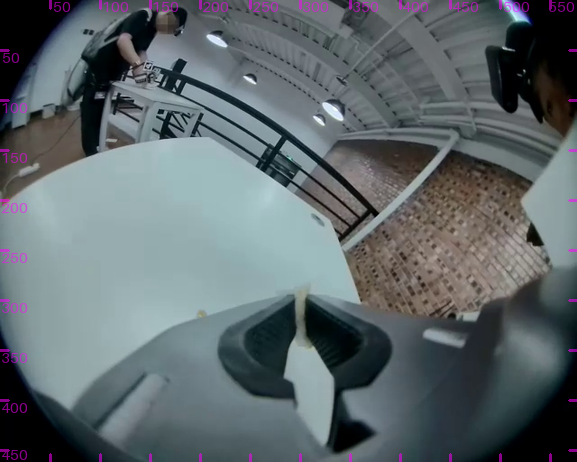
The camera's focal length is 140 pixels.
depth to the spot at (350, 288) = 30 cm.
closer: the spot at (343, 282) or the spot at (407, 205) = The spot at (343, 282).
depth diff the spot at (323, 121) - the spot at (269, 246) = 351 cm.
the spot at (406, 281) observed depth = 105 cm.
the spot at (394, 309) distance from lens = 101 cm.
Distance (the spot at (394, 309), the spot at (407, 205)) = 122 cm.
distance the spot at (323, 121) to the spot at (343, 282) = 512 cm.
